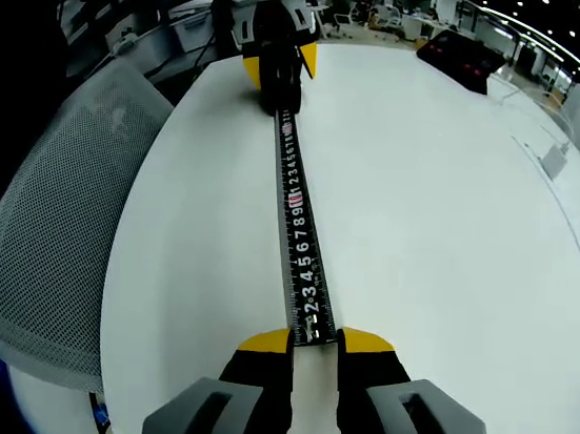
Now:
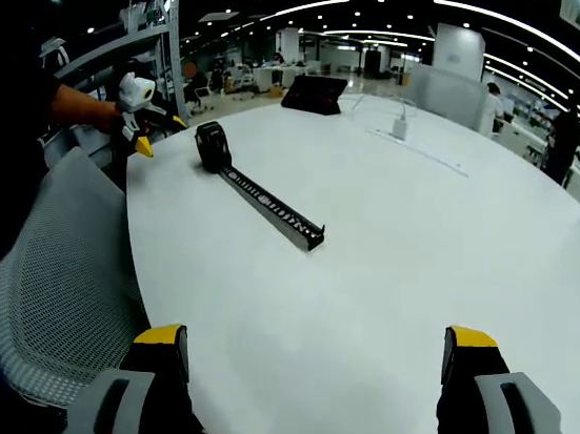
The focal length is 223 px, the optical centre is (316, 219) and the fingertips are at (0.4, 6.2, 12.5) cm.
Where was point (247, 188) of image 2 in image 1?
[289, 158]
